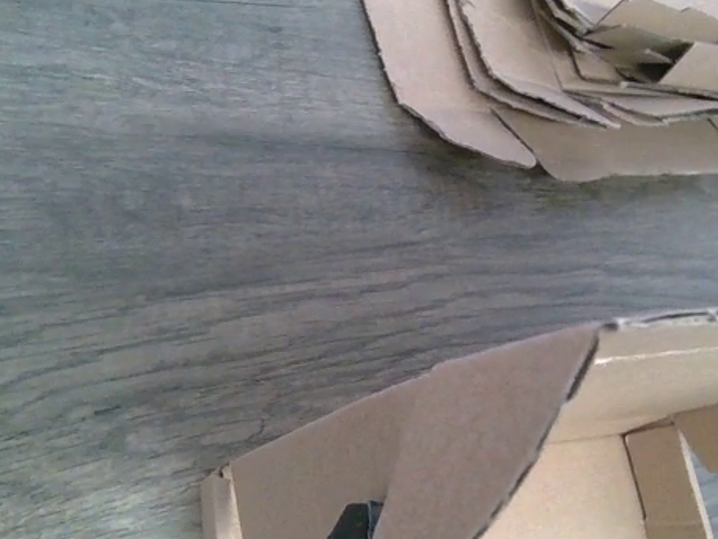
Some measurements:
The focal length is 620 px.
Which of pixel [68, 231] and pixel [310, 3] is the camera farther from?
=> pixel [310, 3]
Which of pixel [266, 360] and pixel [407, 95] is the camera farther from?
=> pixel [407, 95]
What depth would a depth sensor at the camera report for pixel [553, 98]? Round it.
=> 31cm
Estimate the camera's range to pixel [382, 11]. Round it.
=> 32cm
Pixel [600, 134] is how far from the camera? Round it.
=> 34cm
